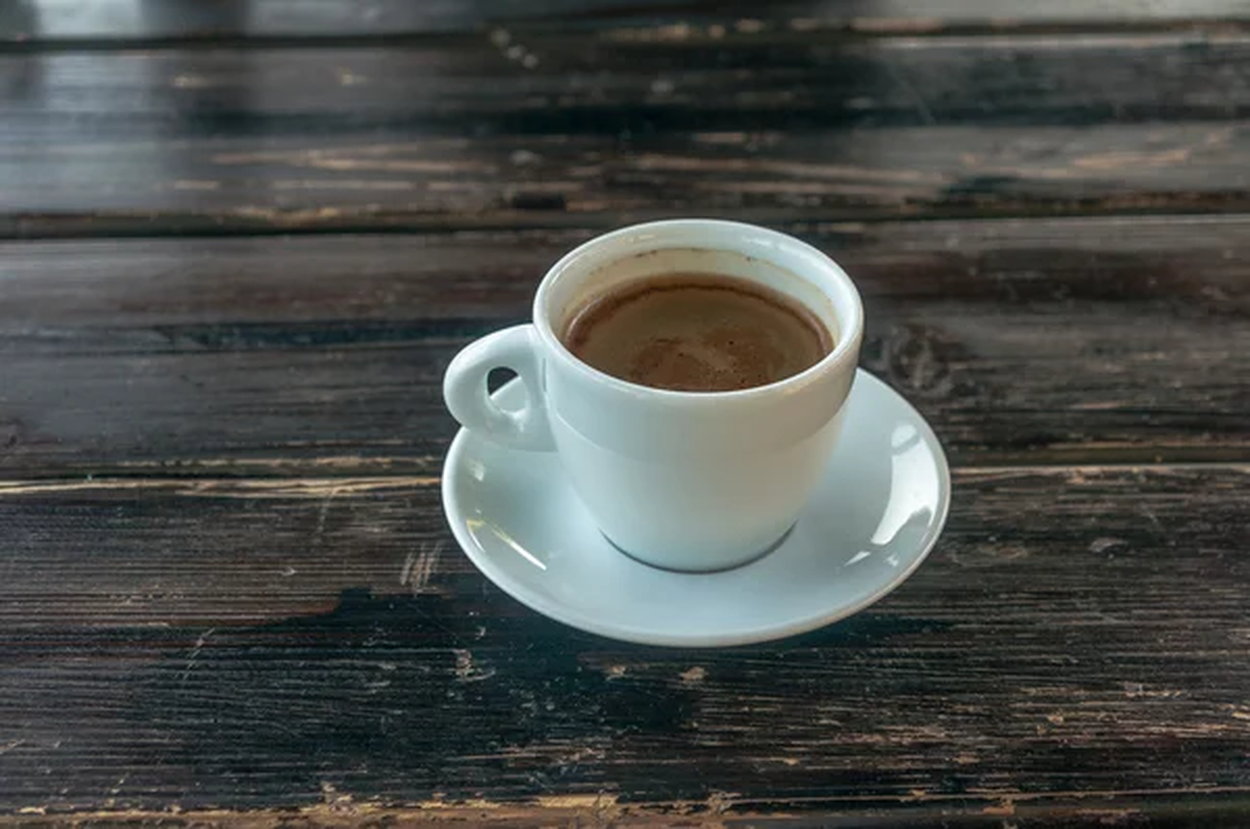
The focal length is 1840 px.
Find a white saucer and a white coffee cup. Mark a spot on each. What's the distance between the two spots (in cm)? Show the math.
White saucer: pixel (728, 605), depth ≈ 47.0 cm
White coffee cup: pixel (673, 436), depth ≈ 45.4 cm
Difference across the image ≈ 4.6 cm
Depth difference = 47.0 − 45.4 = 1.6 cm
Distance = √(difference across the image² + depth difference²) = √(4.6² + 1.6²) = 4.9 cm
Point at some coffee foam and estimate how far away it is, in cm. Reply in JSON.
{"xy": [696, 334], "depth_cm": 51.6}
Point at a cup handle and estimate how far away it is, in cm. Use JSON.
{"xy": [480, 398], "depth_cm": 49.9}
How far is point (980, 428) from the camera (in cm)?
54.4
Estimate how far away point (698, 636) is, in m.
0.453
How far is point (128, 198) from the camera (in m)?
0.656
